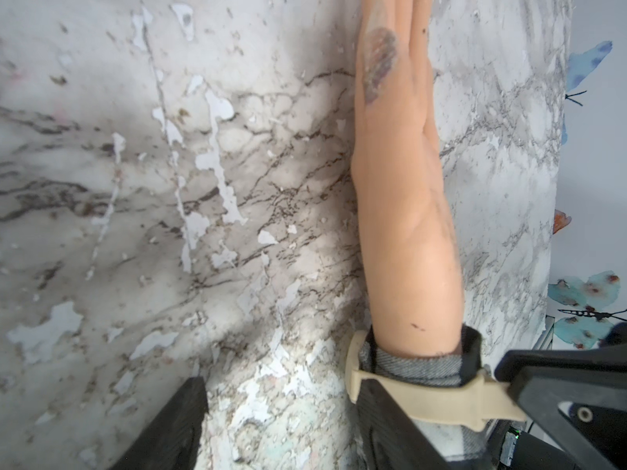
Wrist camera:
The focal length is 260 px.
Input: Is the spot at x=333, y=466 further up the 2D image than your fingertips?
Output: No.
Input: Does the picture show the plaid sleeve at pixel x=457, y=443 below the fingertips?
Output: Yes.
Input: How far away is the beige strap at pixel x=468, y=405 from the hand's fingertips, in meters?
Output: The fingertips are 0.080 m from the beige strap at pixel x=468, y=405.
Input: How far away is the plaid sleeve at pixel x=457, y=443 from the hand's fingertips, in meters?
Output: The fingertips are 0.085 m from the plaid sleeve at pixel x=457, y=443.
